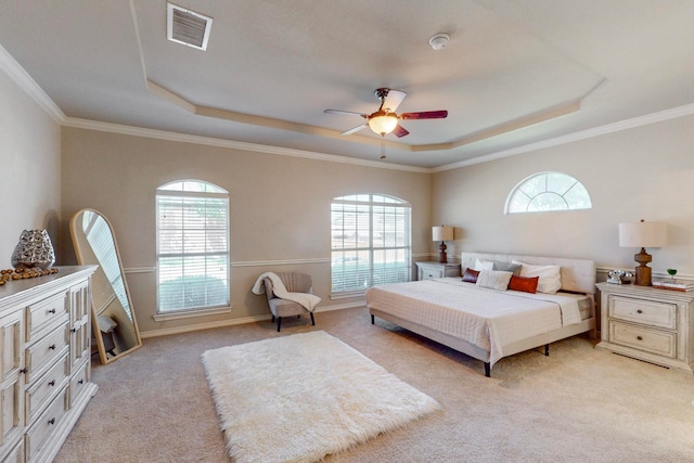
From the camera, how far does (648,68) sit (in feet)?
8.66

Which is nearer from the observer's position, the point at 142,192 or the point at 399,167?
the point at 142,192

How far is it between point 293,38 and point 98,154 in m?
3.19

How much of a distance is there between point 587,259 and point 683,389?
1.80 m

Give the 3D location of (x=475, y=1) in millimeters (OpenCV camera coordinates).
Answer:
(745, -1333, 1818)

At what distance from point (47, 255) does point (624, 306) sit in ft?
18.4

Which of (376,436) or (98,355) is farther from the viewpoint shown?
(98,355)

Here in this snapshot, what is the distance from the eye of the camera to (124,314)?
3.88 metres

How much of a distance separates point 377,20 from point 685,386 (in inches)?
162

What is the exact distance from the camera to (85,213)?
3713mm

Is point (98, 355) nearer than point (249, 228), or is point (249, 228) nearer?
point (98, 355)

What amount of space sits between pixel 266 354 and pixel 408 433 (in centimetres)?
193

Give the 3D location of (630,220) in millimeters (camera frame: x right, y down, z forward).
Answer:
(3506, -134, 3877)

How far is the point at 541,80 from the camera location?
3010 mm

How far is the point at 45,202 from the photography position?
329 cm

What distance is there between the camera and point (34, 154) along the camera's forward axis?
3.03 metres

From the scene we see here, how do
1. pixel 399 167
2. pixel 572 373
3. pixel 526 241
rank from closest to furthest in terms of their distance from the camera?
1. pixel 572 373
2. pixel 526 241
3. pixel 399 167

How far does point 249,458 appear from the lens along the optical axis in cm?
195

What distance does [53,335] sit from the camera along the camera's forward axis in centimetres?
210

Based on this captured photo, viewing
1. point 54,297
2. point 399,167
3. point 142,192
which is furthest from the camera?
point 399,167

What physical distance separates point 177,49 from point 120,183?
2.39 m

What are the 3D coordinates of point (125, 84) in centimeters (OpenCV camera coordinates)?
(-203, -135, 287)

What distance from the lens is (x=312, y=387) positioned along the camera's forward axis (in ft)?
9.30
